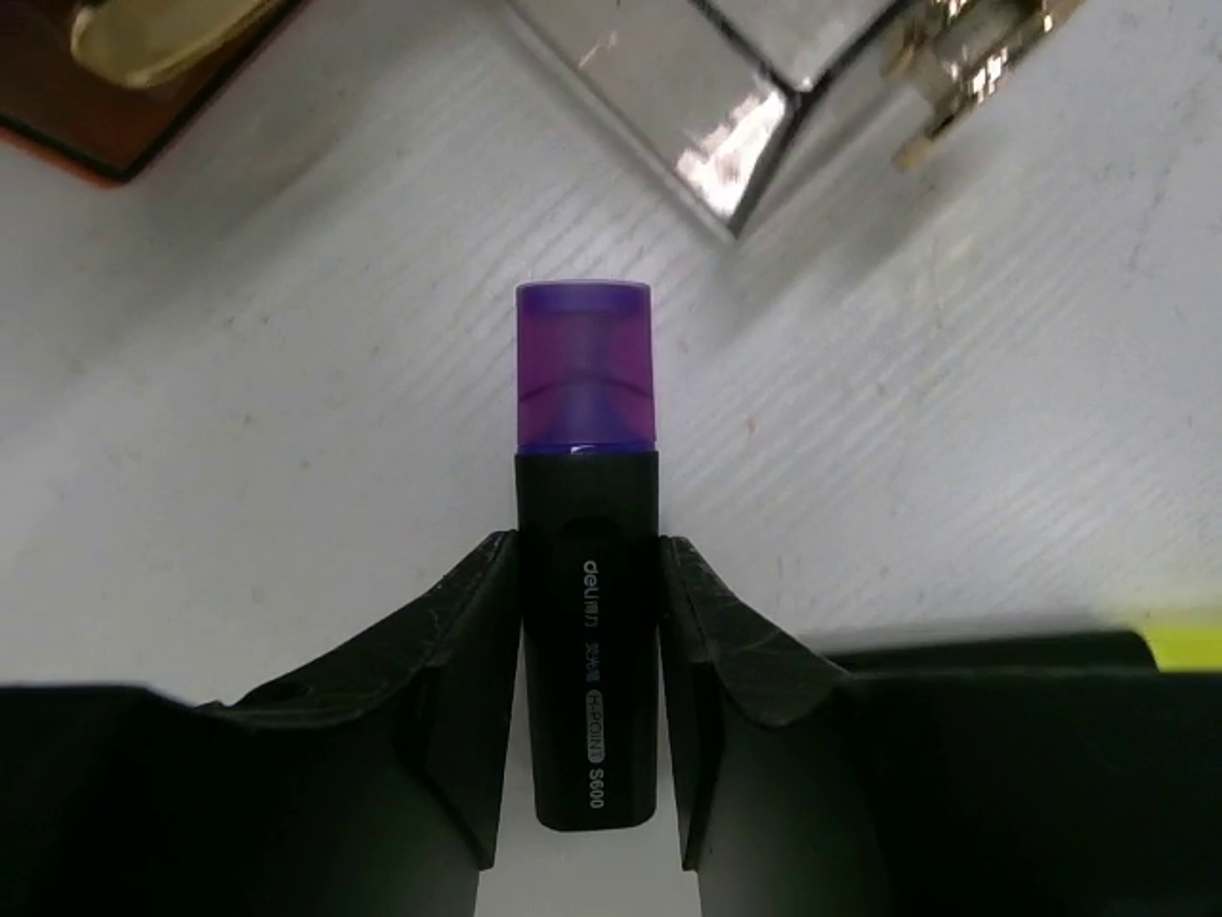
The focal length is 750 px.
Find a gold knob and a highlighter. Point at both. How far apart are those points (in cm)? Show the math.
Gold knob: at (138, 42), depth ≈ 12.0 cm
Highlighter: at (587, 457), depth ≈ 13.3 cm
Gap across the image ≈ 9.9 cm
Depth gap = 13.3 − 12.0 = 1.3 cm
Straight-line distance = √(gap across the image² + depth gap²) = √(9.9² + 1.3²) = 10.0 cm
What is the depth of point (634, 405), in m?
0.137
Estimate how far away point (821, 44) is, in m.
0.150
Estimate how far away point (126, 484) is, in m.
0.157
